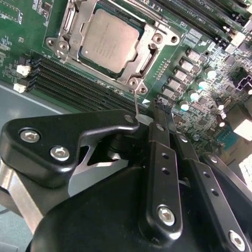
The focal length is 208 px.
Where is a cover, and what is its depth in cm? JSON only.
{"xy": [147, 55], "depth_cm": 18.1}
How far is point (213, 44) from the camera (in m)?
0.18
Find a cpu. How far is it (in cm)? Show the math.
Location: (109, 39)
Edge pixels: (88, 30), (135, 56)
Size in pixels = √((135 − 88)² + (56 − 30)²) = 54 px
Physical size ≈ 4.4 cm
Distance = focal length × physical size / size in pixels = 208 × 4.4 / 54 = 16.9 cm
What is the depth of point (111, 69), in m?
0.19
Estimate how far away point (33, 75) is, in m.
0.20
